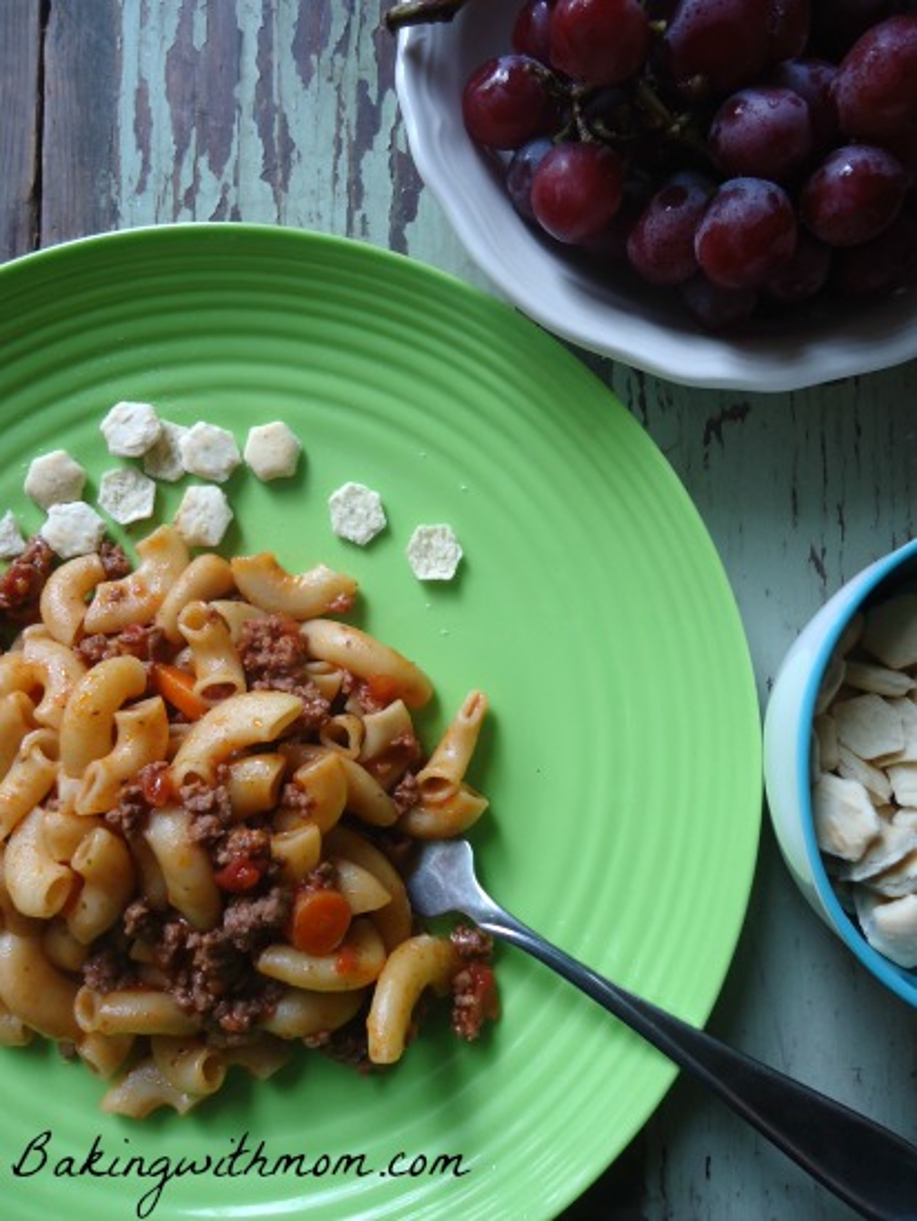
The red grape at (669, 229) lies at roughly 465 millimeters from the camera.
The surface at (758, 1011) lies at roughly 515 millimeters from the camera.
The surface at (367, 578) lies at roughly 516 millimeters from the camera.
The surface at (838, 156) lies at roughly 453 millimeters from the camera.
The surface at (94, 624) lies at roughly 503 millimeters from the camera.
Straight-line distance, the surface at (94, 624) to the red grape at (669, 229): 167 millimeters.
